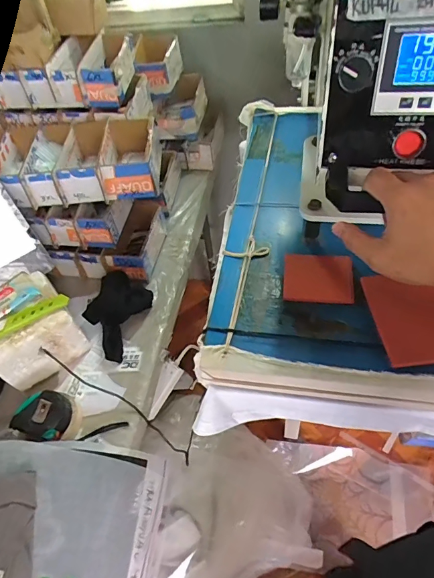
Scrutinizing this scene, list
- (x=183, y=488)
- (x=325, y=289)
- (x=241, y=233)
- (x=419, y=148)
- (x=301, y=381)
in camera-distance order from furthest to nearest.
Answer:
(x=183, y=488) > (x=241, y=233) > (x=325, y=289) > (x=301, y=381) > (x=419, y=148)

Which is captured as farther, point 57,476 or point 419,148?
point 57,476

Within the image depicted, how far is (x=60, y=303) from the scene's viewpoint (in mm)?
662

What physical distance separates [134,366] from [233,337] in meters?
0.265

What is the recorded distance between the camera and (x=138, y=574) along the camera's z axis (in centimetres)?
58.3

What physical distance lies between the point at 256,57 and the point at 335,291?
1.836 feet

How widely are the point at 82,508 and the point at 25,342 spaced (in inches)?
10.25

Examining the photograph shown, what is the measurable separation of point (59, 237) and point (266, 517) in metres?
0.762

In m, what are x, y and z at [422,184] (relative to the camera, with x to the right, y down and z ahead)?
(0.170, -0.086, 0.333)

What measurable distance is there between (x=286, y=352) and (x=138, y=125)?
1.809 ft

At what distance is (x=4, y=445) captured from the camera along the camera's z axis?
0.568 m

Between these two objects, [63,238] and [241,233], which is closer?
[241,233]

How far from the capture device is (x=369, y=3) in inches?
12.71

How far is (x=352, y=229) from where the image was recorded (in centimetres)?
38.1

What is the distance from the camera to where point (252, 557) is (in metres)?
0.878

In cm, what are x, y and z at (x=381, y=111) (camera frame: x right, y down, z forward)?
(14.9, -16.1, 36.4)

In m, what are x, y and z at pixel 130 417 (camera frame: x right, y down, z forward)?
(-0.139, 0.208, 0.651)

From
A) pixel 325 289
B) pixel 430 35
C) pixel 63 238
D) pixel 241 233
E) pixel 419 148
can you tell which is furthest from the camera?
pixel 63 238

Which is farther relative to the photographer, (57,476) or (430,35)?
(57,476)

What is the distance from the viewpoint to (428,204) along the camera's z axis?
0.328 m

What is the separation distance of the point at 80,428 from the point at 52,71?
647 mm

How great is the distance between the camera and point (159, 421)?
103.8cm

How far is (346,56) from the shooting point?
34.8 centimetres
